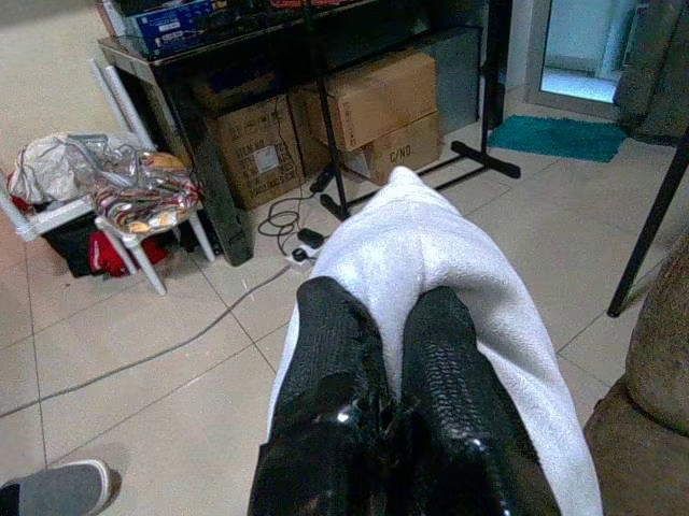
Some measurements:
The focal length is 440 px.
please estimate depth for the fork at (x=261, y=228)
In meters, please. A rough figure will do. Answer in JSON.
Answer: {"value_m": null}
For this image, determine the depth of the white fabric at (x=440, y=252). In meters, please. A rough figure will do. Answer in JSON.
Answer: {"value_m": 0.1}
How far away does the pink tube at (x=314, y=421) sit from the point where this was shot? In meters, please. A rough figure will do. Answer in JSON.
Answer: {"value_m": null}
